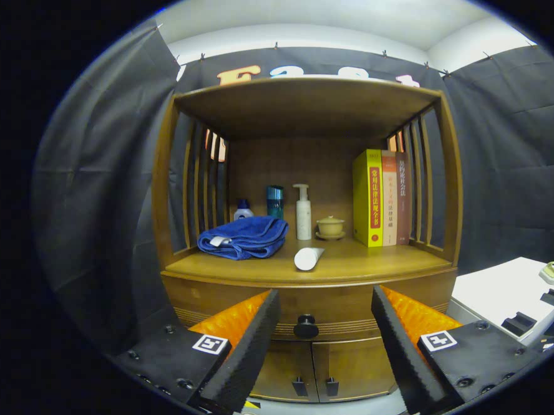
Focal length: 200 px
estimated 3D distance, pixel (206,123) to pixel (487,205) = 162.0 centimetres
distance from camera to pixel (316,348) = 29.4 centimetres
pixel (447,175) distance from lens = 29.5 centimetres
